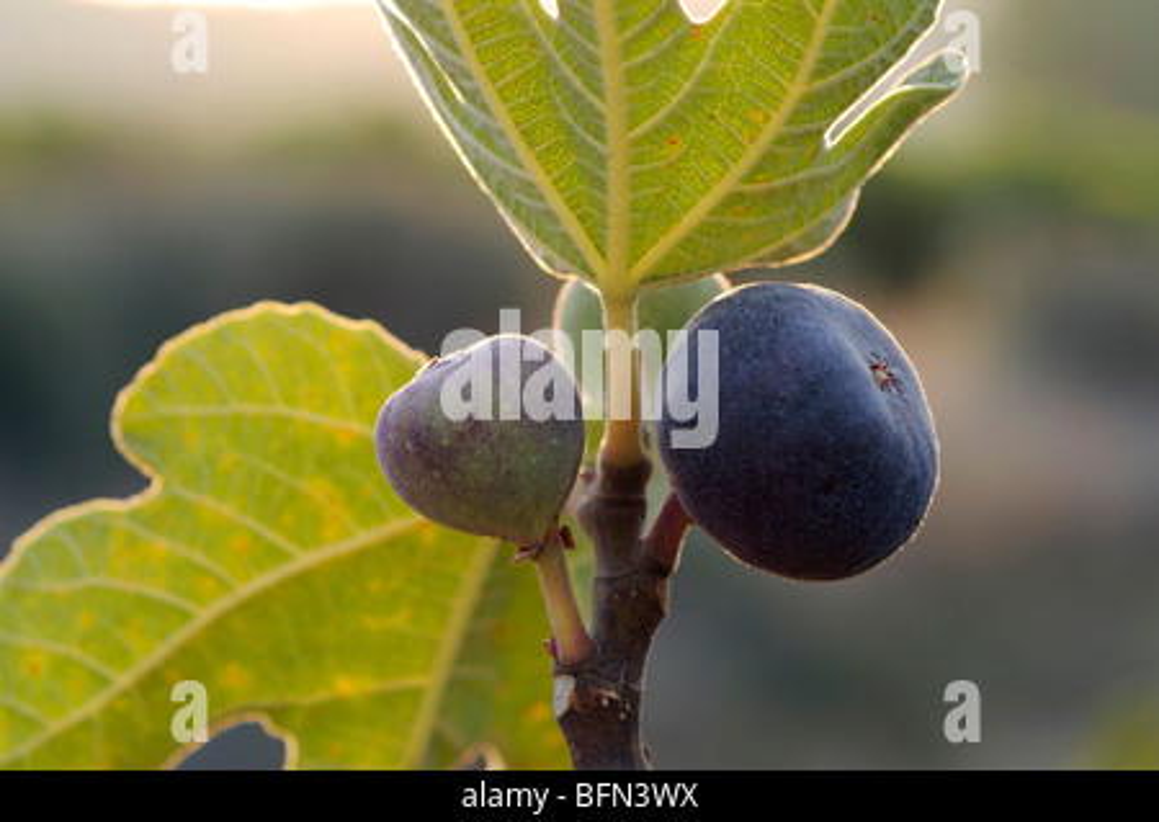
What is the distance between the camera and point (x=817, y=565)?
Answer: It's 28.3 cm away.
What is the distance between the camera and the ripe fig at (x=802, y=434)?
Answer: It's 27.7 cm away.
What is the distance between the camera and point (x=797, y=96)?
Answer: It's 28.8 cm away.
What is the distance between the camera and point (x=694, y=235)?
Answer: It's 29.6 cm away.
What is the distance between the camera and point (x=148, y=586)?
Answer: It's 35.9 cm away.
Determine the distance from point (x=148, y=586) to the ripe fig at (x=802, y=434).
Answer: Somewhere around 14.3 cm.
